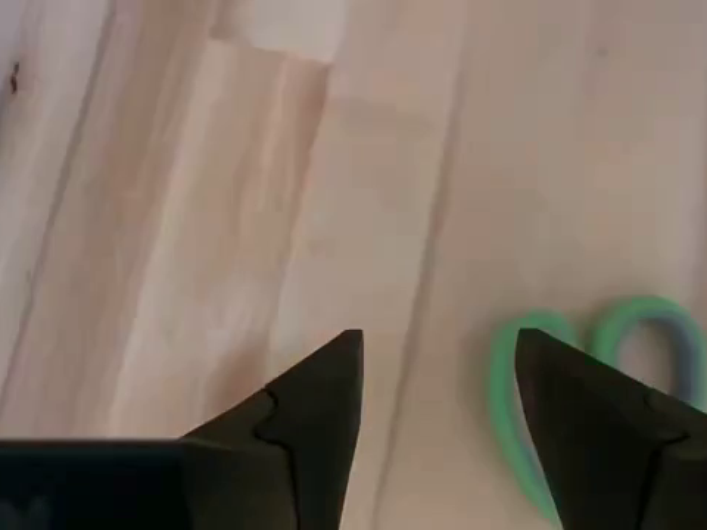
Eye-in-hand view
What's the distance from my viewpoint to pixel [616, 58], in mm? About 167 mm from the camera.
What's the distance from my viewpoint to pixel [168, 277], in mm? About 162 mm from the camera.
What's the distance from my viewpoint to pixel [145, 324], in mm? About 160 mm from the camera.
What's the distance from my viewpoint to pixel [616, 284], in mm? About 157 mm from the camera.
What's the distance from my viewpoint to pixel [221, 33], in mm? About 172 mm from the camera.
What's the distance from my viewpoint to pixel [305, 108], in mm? About 168 mm from the camera.
